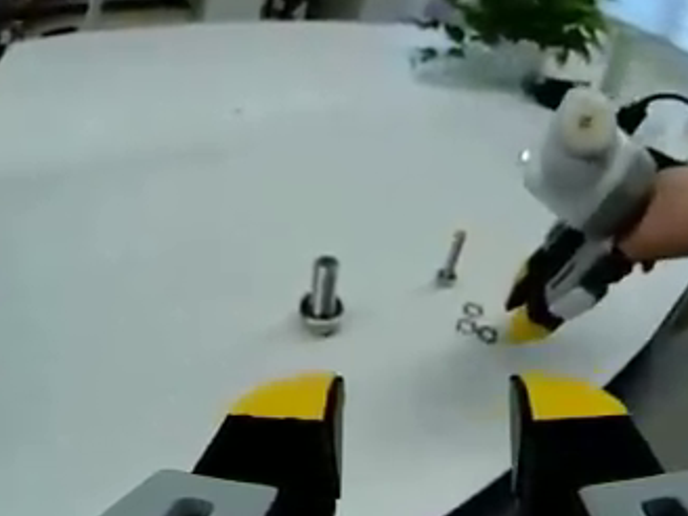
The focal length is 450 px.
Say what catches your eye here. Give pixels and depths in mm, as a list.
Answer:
- washers (475, 328): 385 mm
- desk (141, 215): 442 mm
- smaller bolt (452, 259): 412 mm
- large stud (324, 292): 343 mm

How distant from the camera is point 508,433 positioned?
0.306 m

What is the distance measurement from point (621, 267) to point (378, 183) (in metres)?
0.345

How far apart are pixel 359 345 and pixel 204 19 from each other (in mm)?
3005

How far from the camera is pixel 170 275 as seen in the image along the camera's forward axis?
0.388 m

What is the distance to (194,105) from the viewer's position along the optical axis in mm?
652

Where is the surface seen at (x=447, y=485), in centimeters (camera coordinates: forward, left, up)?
(27.2, -6.3, -15.9)

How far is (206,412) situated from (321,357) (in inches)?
4.00

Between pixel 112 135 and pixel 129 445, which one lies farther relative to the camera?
pixel 112 135

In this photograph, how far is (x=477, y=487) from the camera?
0.890 feet

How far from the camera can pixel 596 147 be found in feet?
0.700

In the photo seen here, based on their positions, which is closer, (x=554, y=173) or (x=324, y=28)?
(x=554, y=173)

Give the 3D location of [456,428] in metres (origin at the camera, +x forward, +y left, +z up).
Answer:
(0.308, -0.078, -0.129)

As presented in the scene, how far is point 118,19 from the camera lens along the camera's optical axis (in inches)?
135.41

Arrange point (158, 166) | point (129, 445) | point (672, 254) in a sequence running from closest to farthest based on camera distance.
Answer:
point (672, 254) < point (129, 445) < point (158, 166)

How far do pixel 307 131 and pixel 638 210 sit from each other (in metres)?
0.493

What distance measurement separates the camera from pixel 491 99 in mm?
880

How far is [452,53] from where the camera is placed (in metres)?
0.869
